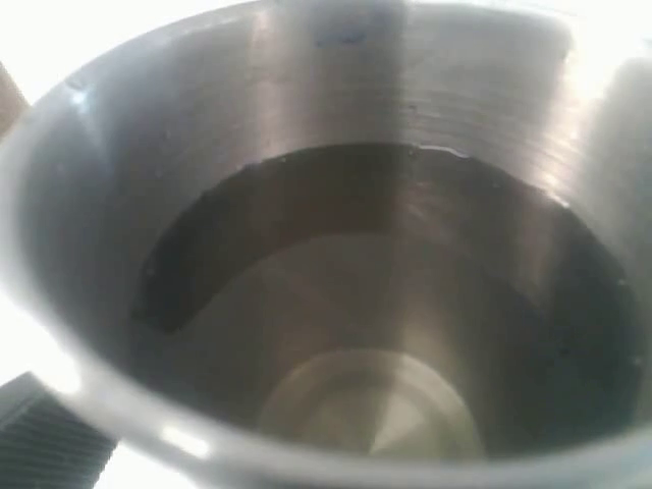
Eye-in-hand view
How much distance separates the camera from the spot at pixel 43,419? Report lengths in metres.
0.084
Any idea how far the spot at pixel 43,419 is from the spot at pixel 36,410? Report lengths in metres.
0.003
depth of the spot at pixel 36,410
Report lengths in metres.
0.082
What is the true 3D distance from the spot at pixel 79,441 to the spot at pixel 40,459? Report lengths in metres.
0.013
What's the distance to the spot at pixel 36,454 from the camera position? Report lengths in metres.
0.082
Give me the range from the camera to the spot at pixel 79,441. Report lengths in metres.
0.096
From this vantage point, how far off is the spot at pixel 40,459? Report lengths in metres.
0.084
